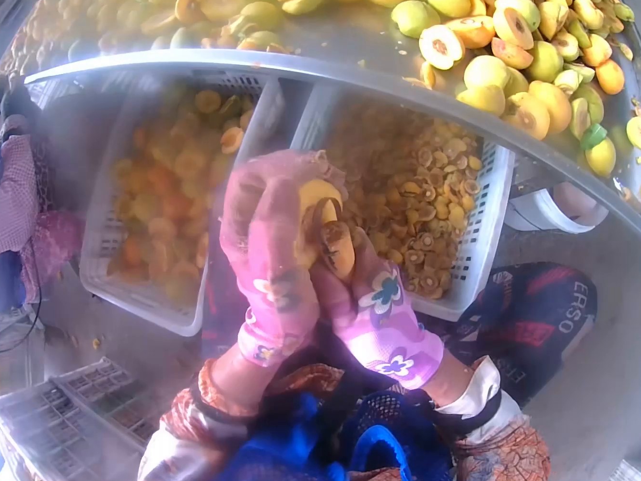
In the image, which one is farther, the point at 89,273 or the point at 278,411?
the point at 89,273

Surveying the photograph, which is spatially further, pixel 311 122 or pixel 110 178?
pixel 110 178

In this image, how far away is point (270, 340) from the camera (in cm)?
19.5

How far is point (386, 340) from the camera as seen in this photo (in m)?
0.206

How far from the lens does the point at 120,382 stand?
70.3cm

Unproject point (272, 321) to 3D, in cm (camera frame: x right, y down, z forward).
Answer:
(-3.1, 5.2, 18.4)

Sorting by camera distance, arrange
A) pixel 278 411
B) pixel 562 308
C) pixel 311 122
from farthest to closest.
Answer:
pixel 311 122 > pixel 278 411 > pixel 562 308

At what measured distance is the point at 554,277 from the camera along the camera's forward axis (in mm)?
249

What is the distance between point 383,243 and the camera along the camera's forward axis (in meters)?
0.538

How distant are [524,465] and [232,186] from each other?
34.6 cm

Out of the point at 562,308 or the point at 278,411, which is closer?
the point at 562,308

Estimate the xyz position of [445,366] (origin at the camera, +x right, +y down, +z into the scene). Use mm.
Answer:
(109, 109, 224)

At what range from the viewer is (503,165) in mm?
419

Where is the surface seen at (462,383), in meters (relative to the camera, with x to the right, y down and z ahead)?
(0.128, 0.128, 0.220)

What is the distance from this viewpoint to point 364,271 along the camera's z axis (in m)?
0.204

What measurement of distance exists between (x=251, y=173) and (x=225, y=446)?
0.260m

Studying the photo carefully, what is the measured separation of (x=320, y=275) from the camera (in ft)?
0.689

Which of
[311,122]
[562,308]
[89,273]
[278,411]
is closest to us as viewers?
[562,308]

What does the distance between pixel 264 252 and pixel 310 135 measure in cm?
38.5

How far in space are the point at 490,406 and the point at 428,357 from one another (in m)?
0.096

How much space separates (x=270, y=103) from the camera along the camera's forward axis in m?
0.513

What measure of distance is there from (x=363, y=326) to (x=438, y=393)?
0.102 metres

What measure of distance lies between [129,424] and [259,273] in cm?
73.7
